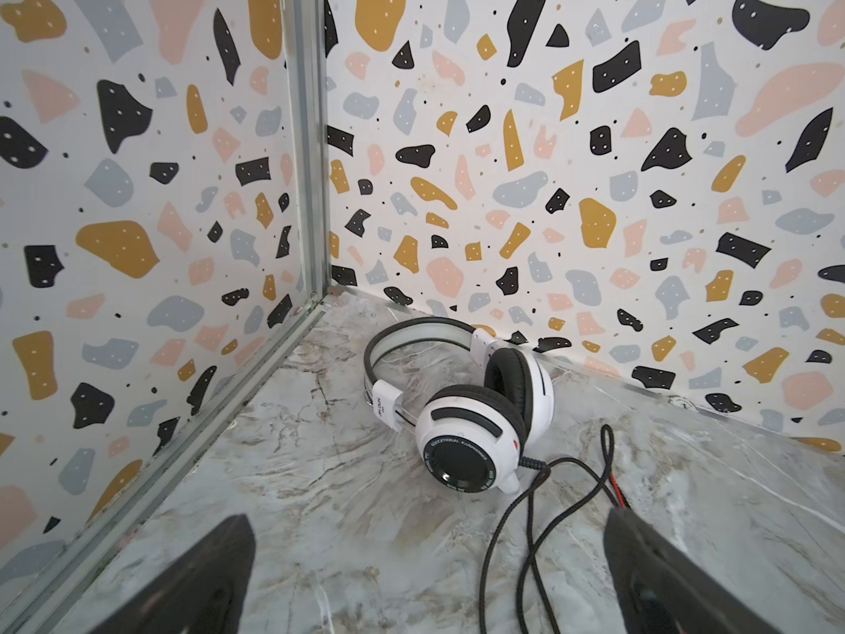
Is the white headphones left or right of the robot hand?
right

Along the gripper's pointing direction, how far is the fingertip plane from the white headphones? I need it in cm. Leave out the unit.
17.6

